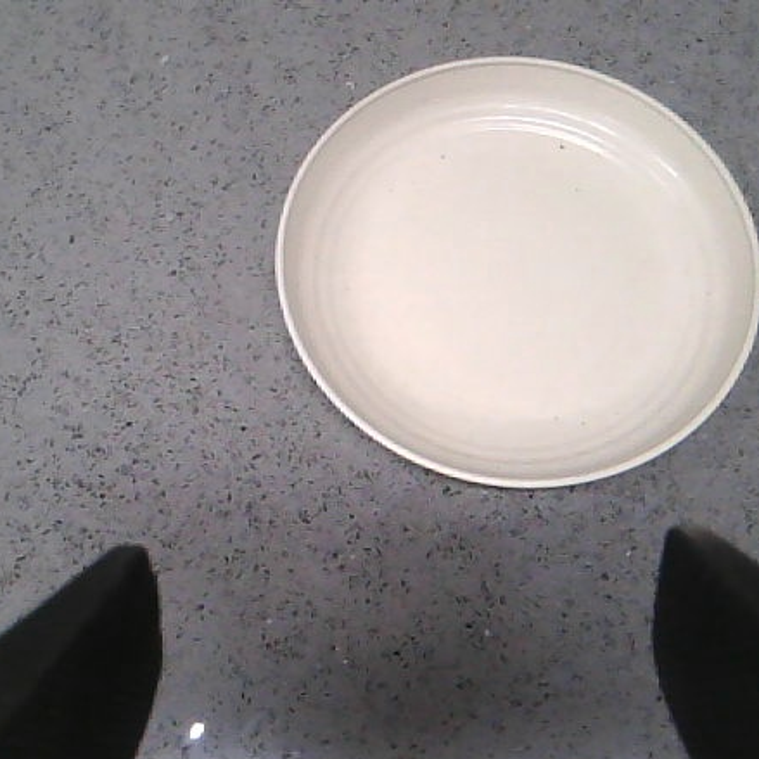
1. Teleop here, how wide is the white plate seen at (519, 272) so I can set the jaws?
19.3 centimetres.
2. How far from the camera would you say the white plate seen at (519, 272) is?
36.6 centimetres.
